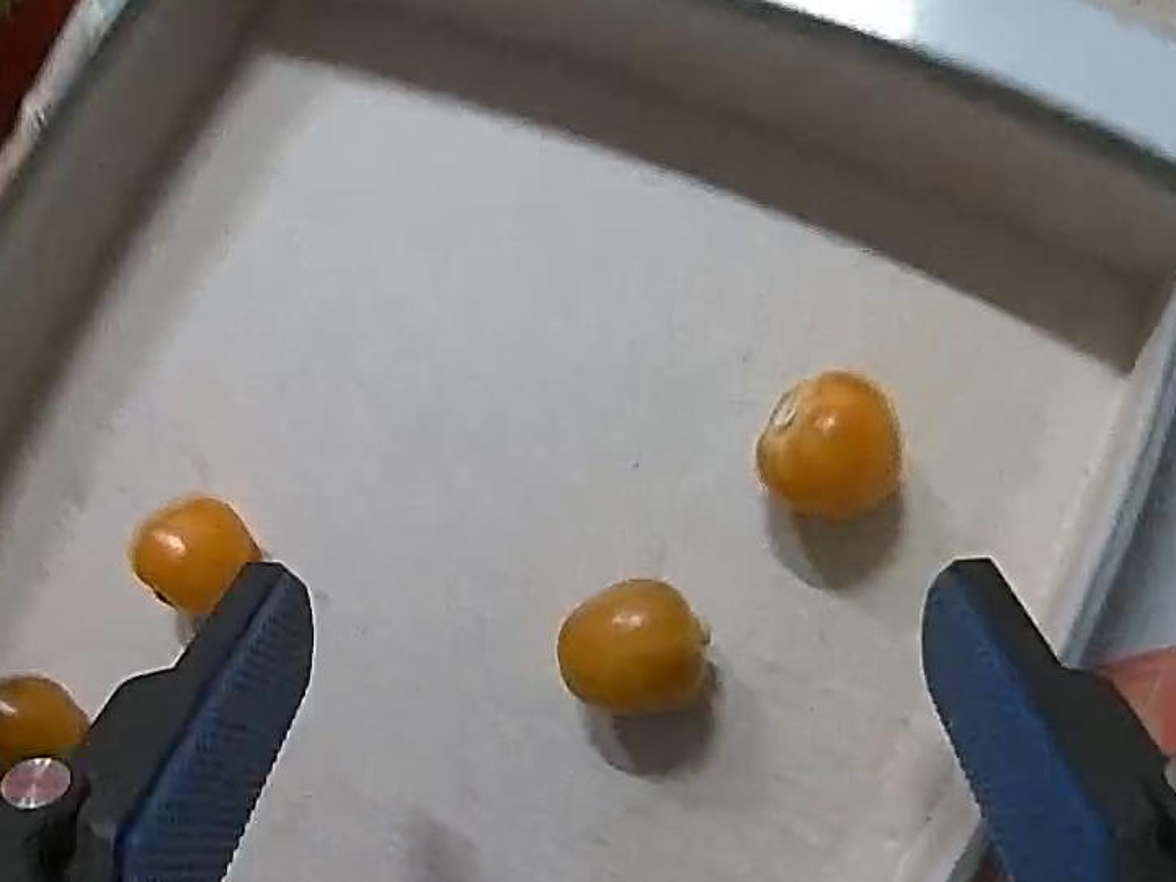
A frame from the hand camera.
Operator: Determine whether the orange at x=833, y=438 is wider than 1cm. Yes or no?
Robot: yes
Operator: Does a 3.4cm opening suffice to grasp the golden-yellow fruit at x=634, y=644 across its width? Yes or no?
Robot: yes
